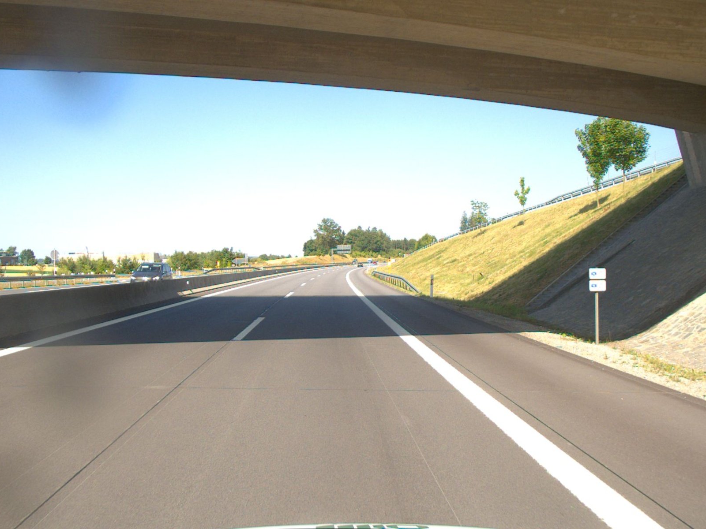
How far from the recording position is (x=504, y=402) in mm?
8079

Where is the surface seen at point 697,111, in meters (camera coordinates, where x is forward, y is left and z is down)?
(26.94, -12.85, -5.46)

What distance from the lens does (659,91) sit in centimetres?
2622

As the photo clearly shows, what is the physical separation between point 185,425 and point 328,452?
65.7 inches

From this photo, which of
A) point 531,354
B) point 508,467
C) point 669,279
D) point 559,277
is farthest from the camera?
point 559,277

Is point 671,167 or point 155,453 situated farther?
point 671,167

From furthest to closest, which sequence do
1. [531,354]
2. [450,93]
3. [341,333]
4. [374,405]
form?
[450,93], [341,333], [531,354], [374,405]

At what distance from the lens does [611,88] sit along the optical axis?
25459 millimetres

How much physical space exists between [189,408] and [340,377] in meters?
2.77

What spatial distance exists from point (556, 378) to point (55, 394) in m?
6.50

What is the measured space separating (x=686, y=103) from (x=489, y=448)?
2454 cm

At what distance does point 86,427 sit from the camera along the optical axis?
6.62m

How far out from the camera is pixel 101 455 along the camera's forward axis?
5.53 metres

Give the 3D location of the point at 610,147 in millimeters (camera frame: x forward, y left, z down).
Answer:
(49026, -17588, -7649)

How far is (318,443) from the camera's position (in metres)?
6.11

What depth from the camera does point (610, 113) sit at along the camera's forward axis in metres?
26.2

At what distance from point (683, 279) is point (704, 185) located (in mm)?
10776

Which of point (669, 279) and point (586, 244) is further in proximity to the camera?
point (586, 244)

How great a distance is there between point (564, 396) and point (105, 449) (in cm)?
535

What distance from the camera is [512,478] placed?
17.3ft

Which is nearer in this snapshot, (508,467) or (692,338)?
(508,467)

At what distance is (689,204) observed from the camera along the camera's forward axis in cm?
2817

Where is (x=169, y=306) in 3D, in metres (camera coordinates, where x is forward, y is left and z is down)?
(24.70, 6.42, 1.40)
